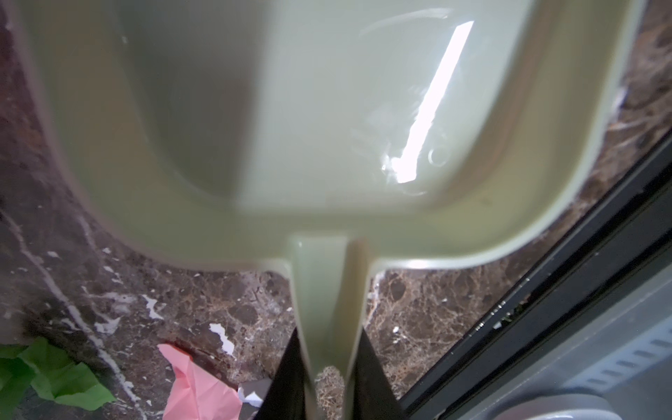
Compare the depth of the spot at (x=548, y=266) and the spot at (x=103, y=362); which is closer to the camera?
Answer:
spot at (x=548, y=266)
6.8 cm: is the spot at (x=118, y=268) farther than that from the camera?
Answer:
Yes
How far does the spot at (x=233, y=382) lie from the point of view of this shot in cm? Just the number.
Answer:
17.2
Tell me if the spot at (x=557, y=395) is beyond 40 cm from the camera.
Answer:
No
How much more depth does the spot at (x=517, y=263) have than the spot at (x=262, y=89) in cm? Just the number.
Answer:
4.6
